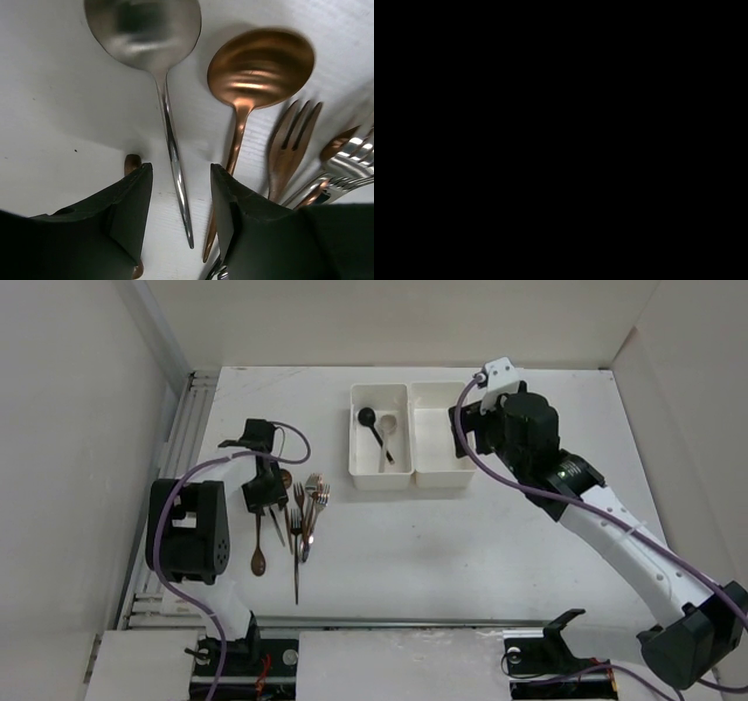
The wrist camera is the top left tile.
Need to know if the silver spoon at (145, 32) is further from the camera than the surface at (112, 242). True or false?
True

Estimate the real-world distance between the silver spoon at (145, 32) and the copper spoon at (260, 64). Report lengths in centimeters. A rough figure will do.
5 cm

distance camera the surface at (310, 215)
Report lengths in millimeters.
33 mm

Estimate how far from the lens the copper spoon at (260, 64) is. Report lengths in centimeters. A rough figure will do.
10 cm

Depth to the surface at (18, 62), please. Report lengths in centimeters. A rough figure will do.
12 cm

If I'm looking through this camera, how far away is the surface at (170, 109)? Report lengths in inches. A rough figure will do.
5 in

